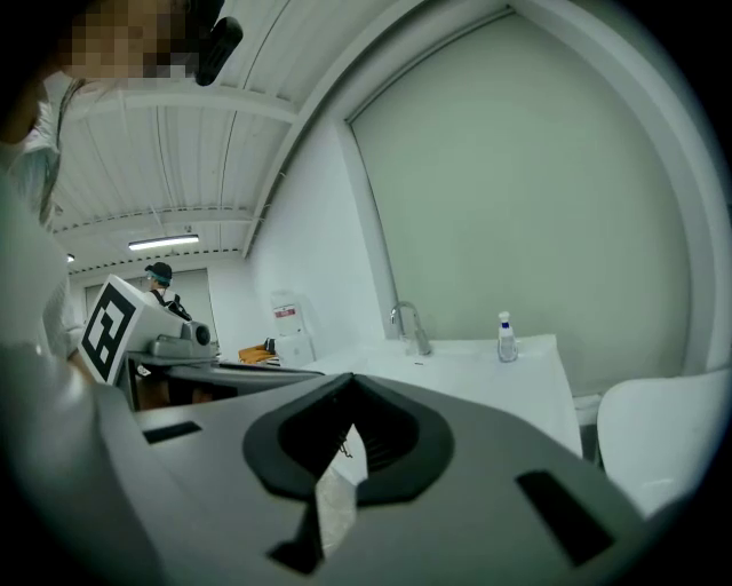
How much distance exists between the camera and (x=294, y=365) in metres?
1.54

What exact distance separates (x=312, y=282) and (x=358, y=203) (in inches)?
31.28

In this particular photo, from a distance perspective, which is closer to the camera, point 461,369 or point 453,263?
point 461,369

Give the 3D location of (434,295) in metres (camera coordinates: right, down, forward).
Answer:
(0.388, 0.016, 0.883)

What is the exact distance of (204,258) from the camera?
323.2 cm

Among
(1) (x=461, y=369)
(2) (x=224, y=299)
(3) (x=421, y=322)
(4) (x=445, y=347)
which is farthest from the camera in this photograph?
(2) (x=224, y=299)

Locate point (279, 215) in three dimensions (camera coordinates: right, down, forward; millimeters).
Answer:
(-1021, -962, 1928)

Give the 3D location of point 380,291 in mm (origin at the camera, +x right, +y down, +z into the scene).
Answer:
(108, -9, 992)

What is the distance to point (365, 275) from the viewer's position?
1.01m

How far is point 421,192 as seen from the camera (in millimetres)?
838

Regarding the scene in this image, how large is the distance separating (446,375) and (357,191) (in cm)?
110.5

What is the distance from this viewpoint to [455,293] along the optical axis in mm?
798

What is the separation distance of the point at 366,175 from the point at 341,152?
0.785 ft

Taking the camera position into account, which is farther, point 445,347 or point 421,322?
point 421,322

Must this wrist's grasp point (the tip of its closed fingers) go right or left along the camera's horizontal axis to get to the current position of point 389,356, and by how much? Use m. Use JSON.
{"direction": "right", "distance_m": 0.147}

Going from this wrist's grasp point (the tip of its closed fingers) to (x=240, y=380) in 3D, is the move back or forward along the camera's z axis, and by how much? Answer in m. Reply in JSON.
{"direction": "back", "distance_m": 0.021}

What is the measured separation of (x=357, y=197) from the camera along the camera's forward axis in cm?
100.3

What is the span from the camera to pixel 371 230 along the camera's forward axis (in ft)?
3.36

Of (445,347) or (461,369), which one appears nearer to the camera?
(461,369)

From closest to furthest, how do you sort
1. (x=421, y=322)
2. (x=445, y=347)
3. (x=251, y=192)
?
1. (x=445, y=347)
2. (x=421, y=322)
3. (x=251, y=192)

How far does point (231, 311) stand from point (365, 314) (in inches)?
156.94

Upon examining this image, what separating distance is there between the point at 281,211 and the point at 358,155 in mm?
1212

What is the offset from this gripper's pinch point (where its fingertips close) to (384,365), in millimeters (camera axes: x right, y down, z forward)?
(115, 286, 657)

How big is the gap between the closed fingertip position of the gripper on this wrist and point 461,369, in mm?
615

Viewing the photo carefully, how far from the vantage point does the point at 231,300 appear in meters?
3.56

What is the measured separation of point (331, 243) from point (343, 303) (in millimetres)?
448

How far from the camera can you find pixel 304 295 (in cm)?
165.0
